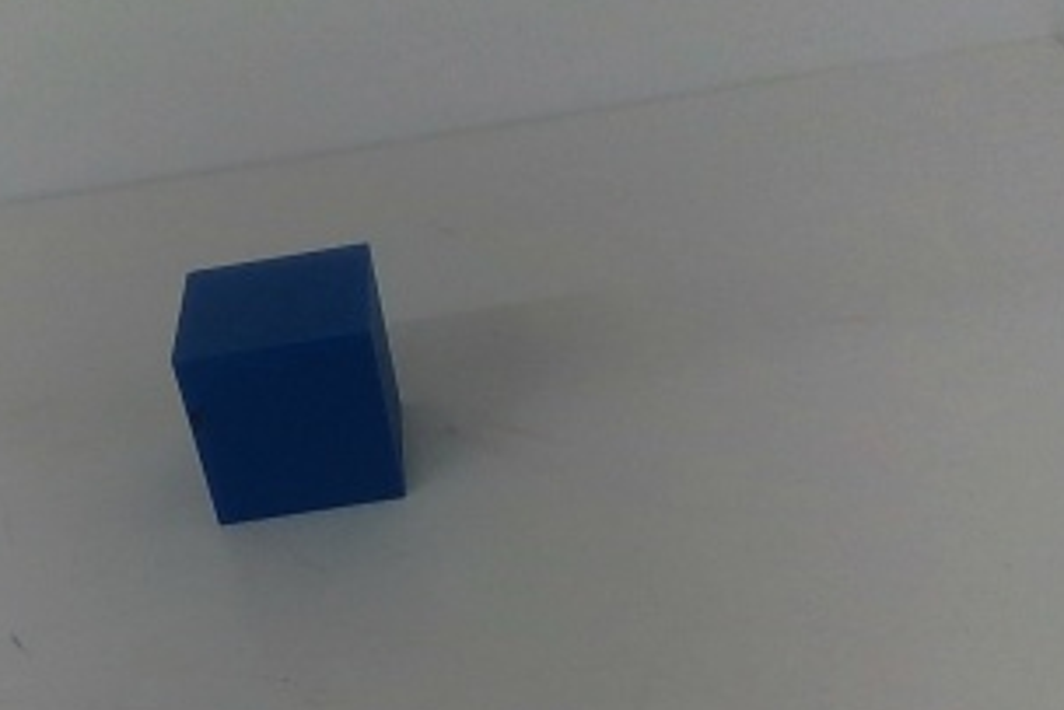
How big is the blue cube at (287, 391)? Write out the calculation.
Actual size ≈ 7.0 cm
Edge pixels: (265, 259), (307, 511)
Size in the image = √((307 - 265)² + (511 - 259)²) = 255 px
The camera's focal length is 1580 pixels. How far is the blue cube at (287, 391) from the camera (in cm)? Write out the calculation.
Depth = focal length × actual size / size in the image = 1580 × 7.0 / 255 = 43.4 cm
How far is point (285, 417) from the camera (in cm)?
40.4
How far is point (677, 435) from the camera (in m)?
0.422
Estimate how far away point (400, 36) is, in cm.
61.0
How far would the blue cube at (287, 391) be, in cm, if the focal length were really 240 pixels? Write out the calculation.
Depth = focal length × actual size / size in the image = 240 × 7.0 / 255 = 6.6 cm
